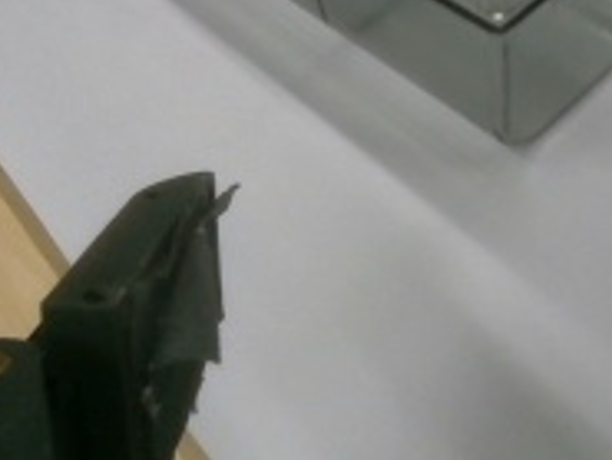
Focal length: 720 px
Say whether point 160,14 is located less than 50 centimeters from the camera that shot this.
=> Yep
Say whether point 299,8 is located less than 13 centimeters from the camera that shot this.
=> Nope
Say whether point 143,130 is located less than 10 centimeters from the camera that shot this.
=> Nope
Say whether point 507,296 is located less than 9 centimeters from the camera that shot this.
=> Nope
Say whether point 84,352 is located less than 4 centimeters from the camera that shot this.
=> Nope
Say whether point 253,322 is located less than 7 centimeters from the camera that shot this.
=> Nope
